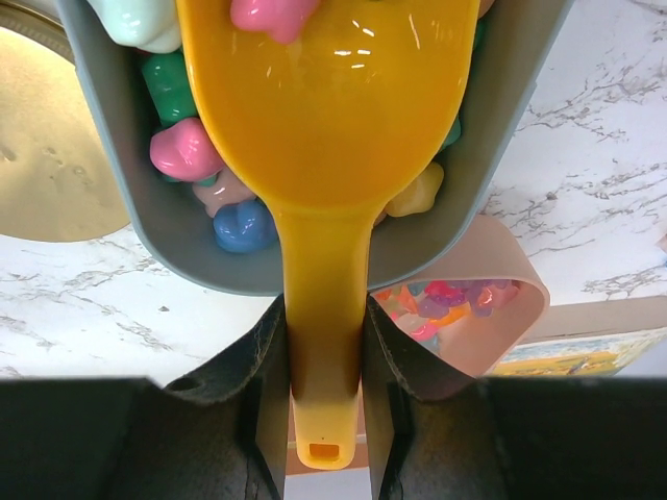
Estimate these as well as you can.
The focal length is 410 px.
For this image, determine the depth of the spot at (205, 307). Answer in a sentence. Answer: As far as I can tell, the spot at (205, 307) is 22.4 centimetres from the camera.
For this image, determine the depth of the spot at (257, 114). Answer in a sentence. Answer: As far as I can tell, the spot at (257, 114) is 9.6 centimetres from the camera.
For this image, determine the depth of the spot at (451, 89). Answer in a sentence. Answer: As far as I can tell, the spot at (451, 89) is 9.1 centimetres from the camera.
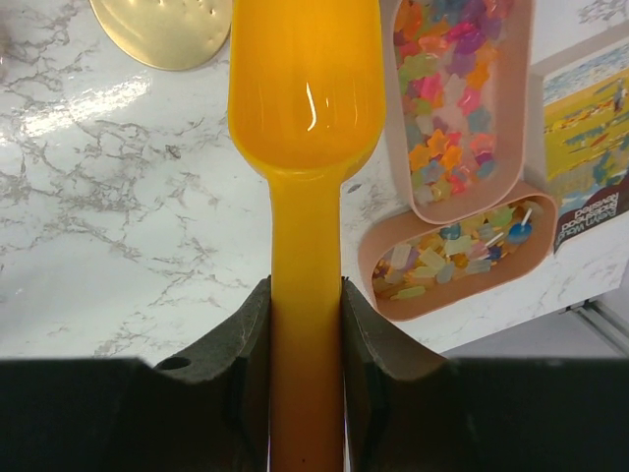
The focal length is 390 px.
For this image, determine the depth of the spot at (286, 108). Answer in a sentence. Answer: As far as I can tell, the spot at (286, 108) is 13.9 centimetres from the camera.
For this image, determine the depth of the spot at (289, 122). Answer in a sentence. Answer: As far as I can tell, the spot at (289, 122) is 13.8 centimetres from the camera.
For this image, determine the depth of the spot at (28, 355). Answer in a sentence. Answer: As far as I can tell, the spot at (28, 355) is 35.2 centimetres from the camera.
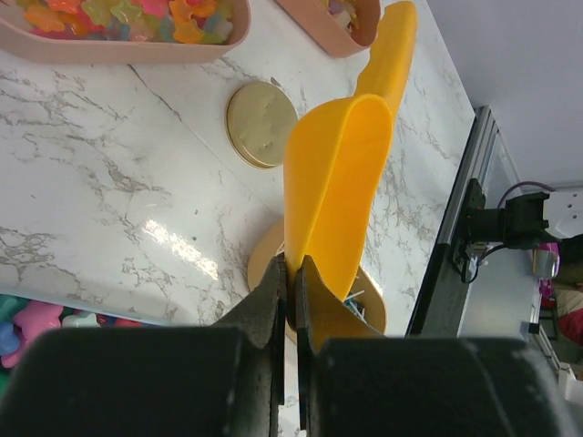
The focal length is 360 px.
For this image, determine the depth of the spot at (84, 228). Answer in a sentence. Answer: As far as I can tell, the spot at (84, 228) is 24.8 centimetres from the camera.
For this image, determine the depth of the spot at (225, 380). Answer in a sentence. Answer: As far as I can tell, the spot at (225, 380) is 3.5 centimetres from the camera.
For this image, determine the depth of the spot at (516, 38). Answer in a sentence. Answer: As far as I can tell, the spot at (516, 38) is 66.7 centimetres from the camera.
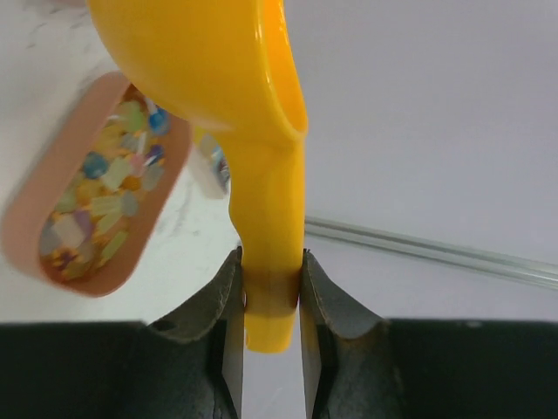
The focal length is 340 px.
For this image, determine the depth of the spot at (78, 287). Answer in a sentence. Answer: As far as I can tell, the spot at (78, 287) is 26.8 centimetres from the camera.
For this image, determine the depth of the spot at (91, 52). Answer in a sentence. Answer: As far as I can tell, the spot at (91, 52) is 27.4 centimetres from the camera.
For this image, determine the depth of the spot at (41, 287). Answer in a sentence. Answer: As far as I can tell, the spot at (41, 287) is 26.9 centimetres from the camera.
